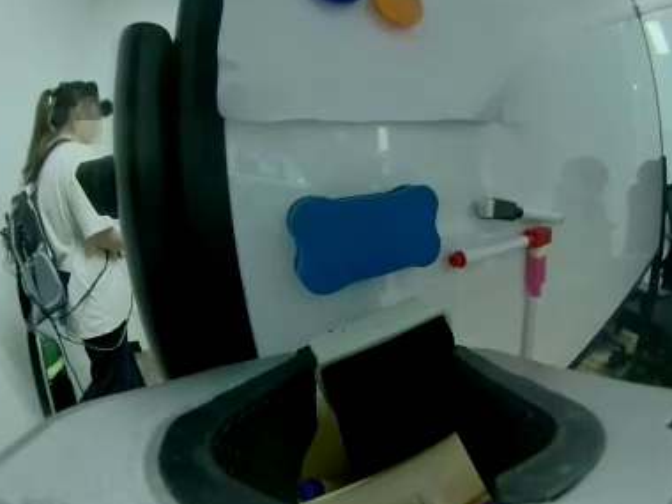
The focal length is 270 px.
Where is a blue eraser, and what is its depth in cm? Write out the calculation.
Position in the image: (351, 239)
Edges: (360, 196), (369, 279)
Apparent size = sqrt((369 - 360)^2 + (279 - 196)^2) = 83 px
True size ≈ 3.7 cm
Depth = focal length * true size / apparent size = 270 * 3.7 / 83 = 12.0 cm
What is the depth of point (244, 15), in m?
0.087
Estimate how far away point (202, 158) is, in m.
0.089
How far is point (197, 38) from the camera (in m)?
0.080
